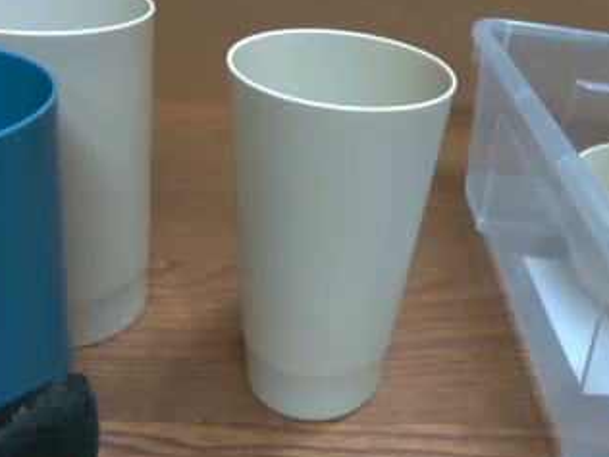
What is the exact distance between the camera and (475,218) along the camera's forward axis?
46.6 cm

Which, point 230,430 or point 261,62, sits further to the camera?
point 230,430

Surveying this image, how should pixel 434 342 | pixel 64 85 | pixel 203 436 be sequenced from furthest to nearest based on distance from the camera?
pixel 434 342
pixel 203 436
pixel 64 85

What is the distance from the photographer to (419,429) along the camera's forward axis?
307 millimetres

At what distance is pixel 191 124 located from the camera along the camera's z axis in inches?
22.77

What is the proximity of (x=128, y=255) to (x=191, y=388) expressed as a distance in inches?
2.87

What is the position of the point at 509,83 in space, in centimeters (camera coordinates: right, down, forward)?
(11.6, -8.2, 33.8)

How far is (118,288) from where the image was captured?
339mm

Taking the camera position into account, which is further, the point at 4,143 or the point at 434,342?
the point at 434,342

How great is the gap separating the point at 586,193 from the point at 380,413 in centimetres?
14.9

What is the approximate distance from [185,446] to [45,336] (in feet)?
0.30

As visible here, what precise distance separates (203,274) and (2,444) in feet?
1.04

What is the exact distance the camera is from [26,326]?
8.98 inches

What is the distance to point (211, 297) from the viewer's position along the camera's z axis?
382mm

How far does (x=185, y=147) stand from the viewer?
540mm

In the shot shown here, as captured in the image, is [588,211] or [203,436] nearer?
[588,211]

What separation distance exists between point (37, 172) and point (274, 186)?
77mm

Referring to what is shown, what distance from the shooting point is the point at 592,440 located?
0.878ft

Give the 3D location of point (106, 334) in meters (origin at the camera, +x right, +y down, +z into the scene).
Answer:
(-0.100, 0.054, 0.350)

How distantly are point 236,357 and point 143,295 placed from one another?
6.4 cm

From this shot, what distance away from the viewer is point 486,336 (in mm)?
362

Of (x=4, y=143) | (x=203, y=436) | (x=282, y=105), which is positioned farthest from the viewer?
(x=203, y=436)

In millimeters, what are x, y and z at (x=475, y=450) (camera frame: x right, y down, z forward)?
(82, 106, 297)
